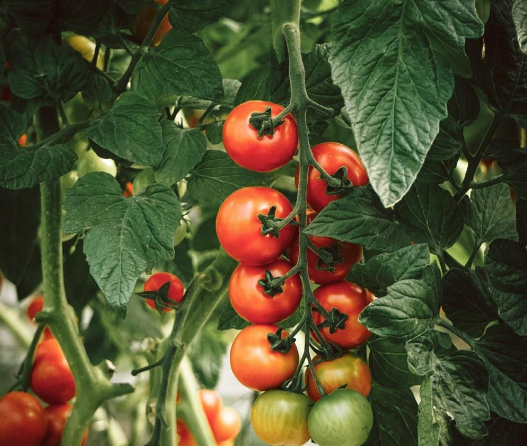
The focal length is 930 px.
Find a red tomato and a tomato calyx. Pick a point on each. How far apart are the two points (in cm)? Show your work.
Red tomato: at (249, 226), depth ≈ 48.9 cm
Tomato calyx: at (264, 122), depth ≈ 48.2 cm
Gap in the image plane ≈ 5.4 cm
Depth gap = 48.9 - 48.2 = 0.7 cm
Total distance = √(gap in the image plane² + depth gap²) = √(5.4² + 0.7²) = 5.4 cm
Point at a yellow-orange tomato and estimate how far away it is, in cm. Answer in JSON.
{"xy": [339, 376], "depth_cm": 49.3}
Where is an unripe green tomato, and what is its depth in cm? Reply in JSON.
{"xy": [95, 164], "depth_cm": 61.2}
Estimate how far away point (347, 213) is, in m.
0.493
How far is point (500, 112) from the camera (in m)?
0.527
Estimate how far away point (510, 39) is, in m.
0.508
